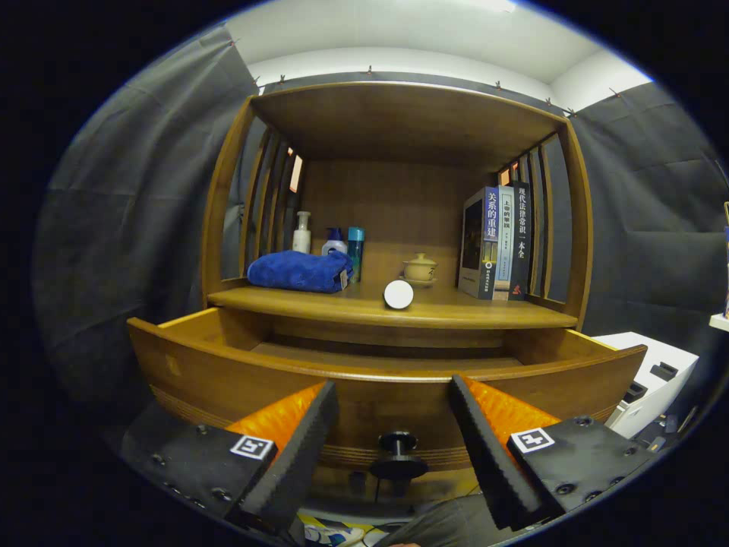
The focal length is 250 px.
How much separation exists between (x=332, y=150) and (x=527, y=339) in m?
0.711

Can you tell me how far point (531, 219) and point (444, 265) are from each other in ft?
1.019

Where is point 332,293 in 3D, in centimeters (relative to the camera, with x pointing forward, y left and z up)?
(45.2, 5.8, -4.2)

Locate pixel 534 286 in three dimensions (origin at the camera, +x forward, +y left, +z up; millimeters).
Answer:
(434, -356, -27)

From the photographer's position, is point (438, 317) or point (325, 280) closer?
point (438, 317)

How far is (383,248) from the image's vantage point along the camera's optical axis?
0.706 meters

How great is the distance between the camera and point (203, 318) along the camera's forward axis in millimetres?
290

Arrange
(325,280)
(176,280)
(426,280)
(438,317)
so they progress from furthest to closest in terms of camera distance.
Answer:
1. (176,280)
2. (426,280)
3. (325,280)
4. (438,317)

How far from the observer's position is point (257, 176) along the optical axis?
0.440 metres

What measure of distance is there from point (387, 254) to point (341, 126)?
0.417 meters

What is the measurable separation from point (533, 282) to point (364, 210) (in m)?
0.494

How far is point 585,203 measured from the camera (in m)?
0.262

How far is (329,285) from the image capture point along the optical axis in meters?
0.433

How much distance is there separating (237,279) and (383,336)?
32.6cm

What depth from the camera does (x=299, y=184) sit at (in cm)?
66.9

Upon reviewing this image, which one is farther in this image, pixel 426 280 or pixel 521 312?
pixel 426 280

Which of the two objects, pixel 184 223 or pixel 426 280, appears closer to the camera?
pixel 426 280

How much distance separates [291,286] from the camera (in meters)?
0.441

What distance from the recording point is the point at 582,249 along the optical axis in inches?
10.81

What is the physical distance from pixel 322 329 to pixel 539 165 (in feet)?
2.145

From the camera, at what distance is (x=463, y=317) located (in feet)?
1.041

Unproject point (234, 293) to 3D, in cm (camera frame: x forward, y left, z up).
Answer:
(37.8, 22.0, -3.6)

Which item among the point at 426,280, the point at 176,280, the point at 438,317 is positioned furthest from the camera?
the point at 176,280
